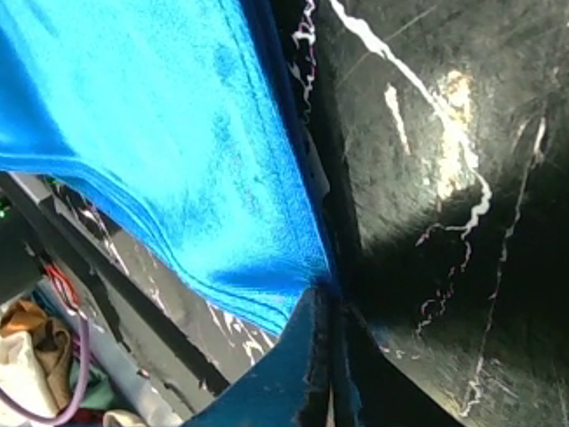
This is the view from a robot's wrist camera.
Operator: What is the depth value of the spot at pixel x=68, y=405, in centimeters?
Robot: 72.9
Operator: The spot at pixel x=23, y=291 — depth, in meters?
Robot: 0.476
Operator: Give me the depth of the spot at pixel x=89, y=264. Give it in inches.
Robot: 16.3
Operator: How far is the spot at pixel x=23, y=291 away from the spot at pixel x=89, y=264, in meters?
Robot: 0.091
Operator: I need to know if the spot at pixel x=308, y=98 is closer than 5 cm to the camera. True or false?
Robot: false
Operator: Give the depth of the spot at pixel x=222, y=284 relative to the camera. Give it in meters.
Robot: 0.186
